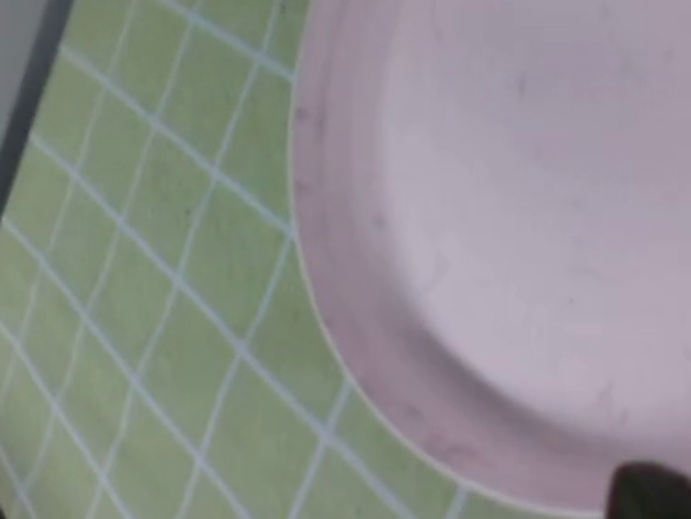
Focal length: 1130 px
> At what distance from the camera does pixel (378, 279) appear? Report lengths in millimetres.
300 millimetres
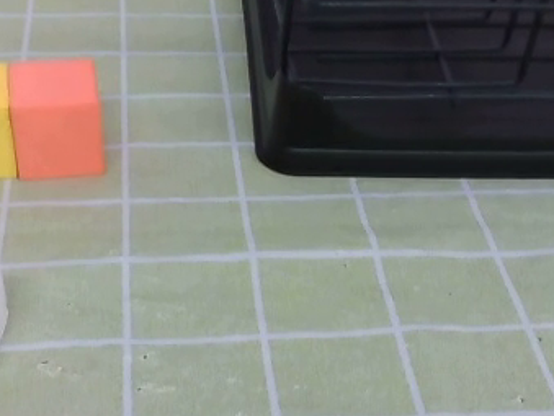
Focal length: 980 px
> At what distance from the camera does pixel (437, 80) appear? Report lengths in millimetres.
455 millimetres
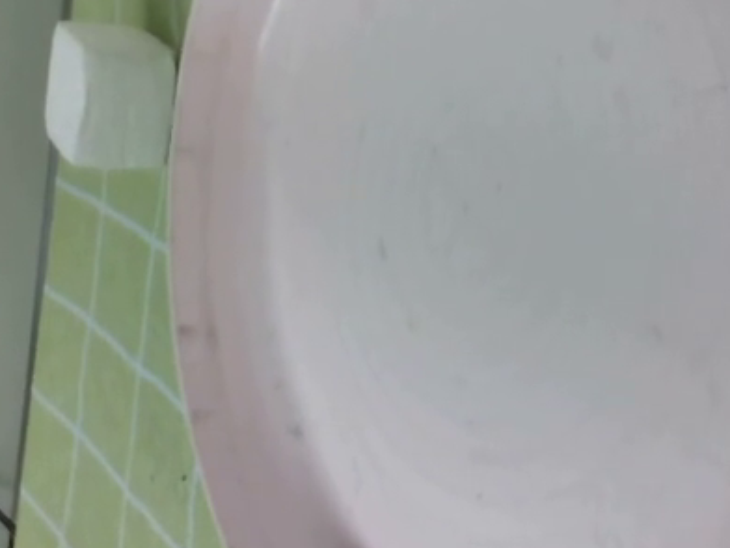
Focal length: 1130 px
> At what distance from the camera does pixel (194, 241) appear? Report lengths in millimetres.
268 millimetres
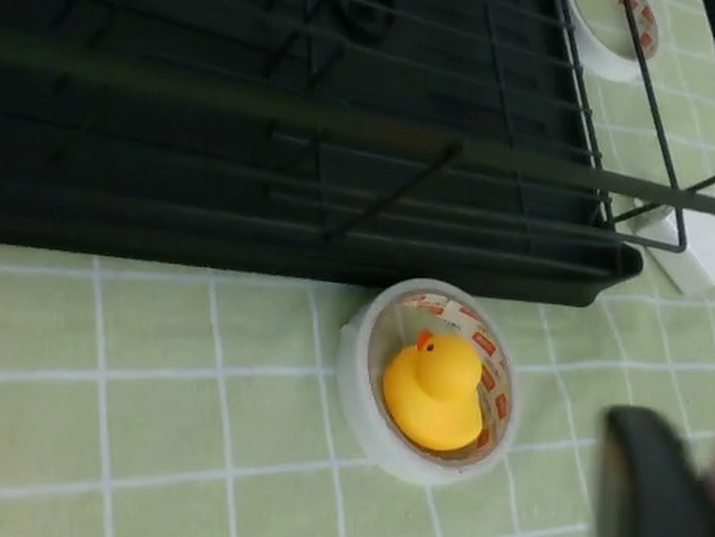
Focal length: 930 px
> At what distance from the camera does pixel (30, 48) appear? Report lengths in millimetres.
254 millimetres
